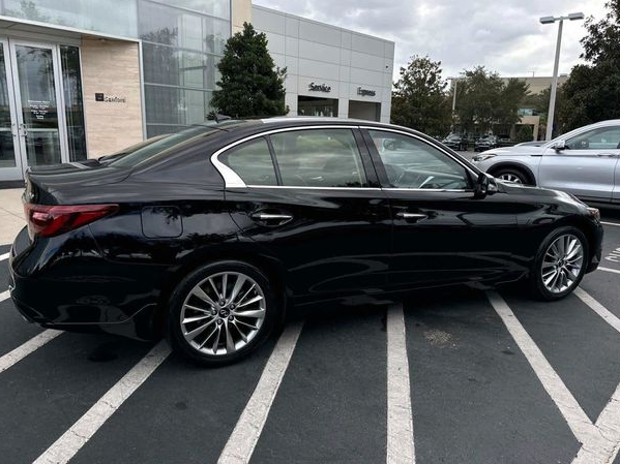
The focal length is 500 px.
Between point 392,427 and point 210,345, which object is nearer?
point 392,427

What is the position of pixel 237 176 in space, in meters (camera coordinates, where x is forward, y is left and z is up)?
(3.21, 0.47, 0.36)

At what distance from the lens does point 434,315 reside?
421 centimetres

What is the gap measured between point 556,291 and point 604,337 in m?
0.75

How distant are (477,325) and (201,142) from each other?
8.53ft

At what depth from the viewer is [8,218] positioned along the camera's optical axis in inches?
284

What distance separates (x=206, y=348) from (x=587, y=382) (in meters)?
2.46

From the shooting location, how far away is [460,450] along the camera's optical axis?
99.7 inches

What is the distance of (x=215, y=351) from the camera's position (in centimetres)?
323

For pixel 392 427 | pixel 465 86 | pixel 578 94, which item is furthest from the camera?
pixel 465 86

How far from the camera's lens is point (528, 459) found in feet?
8.16

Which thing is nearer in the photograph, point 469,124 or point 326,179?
point 326,179

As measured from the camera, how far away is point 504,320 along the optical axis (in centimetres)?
416

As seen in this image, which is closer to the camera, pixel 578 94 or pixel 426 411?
pixel 426 411

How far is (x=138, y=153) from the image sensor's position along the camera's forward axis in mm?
3583

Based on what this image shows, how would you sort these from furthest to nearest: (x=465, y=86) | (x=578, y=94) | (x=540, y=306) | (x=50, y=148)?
(x=465, y=86) > (x=578, y=94) > (x=50, y=148) > (x=540, y=306)

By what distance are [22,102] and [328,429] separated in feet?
34.9

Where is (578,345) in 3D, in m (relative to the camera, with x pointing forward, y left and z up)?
(3.76, -2.01, -0.85)

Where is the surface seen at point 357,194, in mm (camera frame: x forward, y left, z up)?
(3539, -337, 264)

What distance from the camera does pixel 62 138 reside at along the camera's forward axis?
11336 mm

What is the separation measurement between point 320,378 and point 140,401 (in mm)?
1095

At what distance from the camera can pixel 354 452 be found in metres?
2.49

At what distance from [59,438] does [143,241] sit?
3.62 feet
